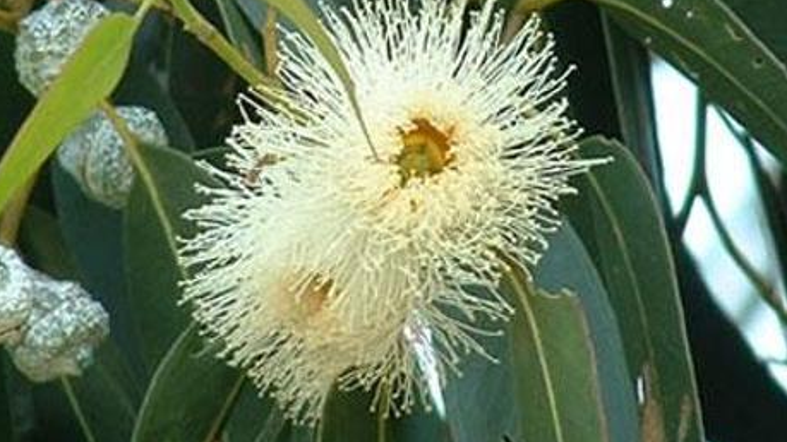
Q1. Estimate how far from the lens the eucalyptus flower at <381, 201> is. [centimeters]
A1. 62.8 cm, roughly.

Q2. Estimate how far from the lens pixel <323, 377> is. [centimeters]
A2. 65.0 cm, roughly.

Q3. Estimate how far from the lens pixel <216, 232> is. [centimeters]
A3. 65.6 cm, roughly.

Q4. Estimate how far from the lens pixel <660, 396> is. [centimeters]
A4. 69.6 cm, roughly.

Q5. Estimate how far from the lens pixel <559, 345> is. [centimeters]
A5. 64.2 cm, roughly.

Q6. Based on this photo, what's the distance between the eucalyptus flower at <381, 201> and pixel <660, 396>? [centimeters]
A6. roughly 8.7 cm

